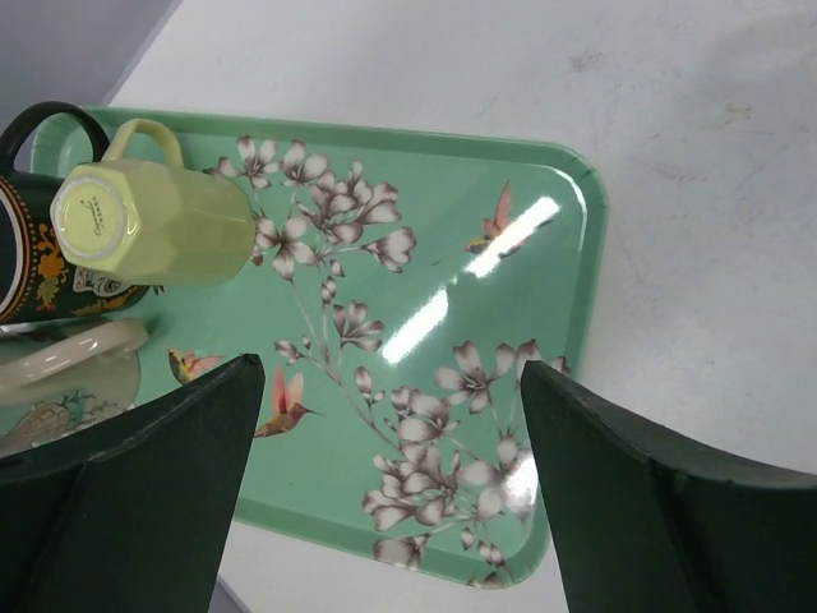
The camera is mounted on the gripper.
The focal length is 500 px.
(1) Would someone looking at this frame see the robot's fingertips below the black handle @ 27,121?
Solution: yes
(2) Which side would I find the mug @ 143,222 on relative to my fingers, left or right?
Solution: left
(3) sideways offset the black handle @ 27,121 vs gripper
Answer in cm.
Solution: left 24.6 cm
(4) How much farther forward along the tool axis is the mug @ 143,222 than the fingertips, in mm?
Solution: 135 mm
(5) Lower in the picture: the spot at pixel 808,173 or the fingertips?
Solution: the fingertips
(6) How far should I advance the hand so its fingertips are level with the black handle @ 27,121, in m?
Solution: 0.217 m
